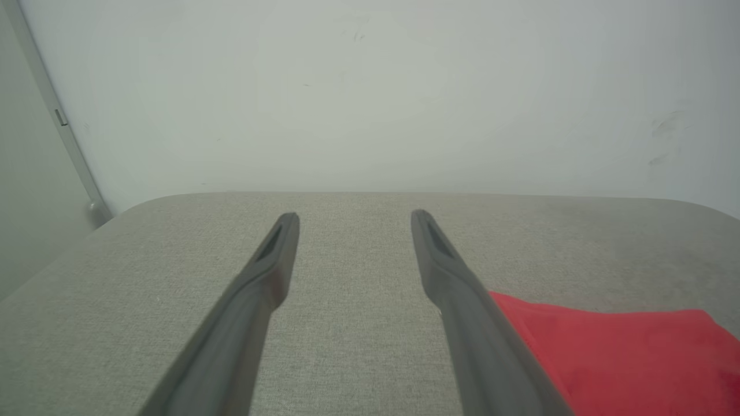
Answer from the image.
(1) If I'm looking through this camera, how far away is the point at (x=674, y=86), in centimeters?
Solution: It's about 60.1 centimeters away.
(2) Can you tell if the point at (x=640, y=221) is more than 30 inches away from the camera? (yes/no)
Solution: No.
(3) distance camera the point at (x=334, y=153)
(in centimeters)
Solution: It's 66.5 centimeters away.
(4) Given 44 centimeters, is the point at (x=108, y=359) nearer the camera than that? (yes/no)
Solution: Yes.
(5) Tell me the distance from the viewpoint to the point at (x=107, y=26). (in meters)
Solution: It's roughly 0.537 meters from the lens.
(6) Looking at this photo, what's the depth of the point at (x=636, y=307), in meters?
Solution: I'd estimate 0.269 meters.
